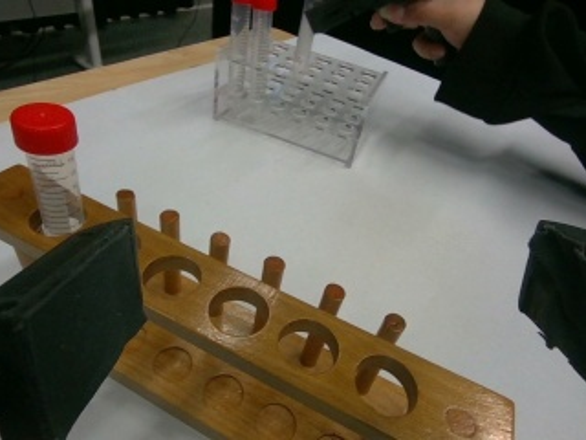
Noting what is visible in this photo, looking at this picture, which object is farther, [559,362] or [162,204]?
[162,204]

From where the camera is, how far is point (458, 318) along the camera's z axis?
27.5cm

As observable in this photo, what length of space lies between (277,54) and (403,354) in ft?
1.12

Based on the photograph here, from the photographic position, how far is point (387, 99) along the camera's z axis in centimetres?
52.9

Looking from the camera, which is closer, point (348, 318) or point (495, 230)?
point (348, 318)

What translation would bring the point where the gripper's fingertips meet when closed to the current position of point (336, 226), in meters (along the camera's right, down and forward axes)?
(0.025, -0.002, 0.212)

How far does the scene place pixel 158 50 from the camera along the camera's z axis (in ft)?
6.65

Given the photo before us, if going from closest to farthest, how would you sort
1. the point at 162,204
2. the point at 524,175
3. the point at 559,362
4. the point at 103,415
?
the point at 103,415 < the point at 559,362 < the point at 162,204 < the point at 524,175

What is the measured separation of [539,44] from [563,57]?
26mm

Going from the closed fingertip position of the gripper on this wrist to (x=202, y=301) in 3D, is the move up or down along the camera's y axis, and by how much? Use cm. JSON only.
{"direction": "down", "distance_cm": 2.4}

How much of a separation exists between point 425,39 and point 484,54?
6.1 centimetres

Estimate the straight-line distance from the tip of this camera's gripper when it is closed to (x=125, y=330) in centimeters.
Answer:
5.7

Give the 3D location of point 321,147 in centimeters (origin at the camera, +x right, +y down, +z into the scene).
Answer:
(2.8, -7.2, 39.5)

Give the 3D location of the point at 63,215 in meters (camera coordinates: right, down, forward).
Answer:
(-0.095, -0.002, 0.164)

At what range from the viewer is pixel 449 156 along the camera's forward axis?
44.0 centimetres

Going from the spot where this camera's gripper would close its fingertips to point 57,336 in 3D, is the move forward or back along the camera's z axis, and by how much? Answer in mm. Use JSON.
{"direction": "back", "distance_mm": 53}

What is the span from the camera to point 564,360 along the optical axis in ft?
0.86

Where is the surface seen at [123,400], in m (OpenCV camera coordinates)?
(-0.085, 0.091, 0.199)

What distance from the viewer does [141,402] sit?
199mm

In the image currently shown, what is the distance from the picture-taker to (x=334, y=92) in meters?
0.36

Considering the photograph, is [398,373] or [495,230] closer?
[398,373]

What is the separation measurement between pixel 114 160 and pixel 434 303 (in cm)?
28.6

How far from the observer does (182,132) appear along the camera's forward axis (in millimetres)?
392

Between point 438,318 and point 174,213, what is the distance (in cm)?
18.9

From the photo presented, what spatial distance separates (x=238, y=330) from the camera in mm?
224

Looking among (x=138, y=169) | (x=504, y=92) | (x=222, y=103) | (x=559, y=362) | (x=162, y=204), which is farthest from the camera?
(x=222, y=103)

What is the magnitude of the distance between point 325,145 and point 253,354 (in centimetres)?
28.6
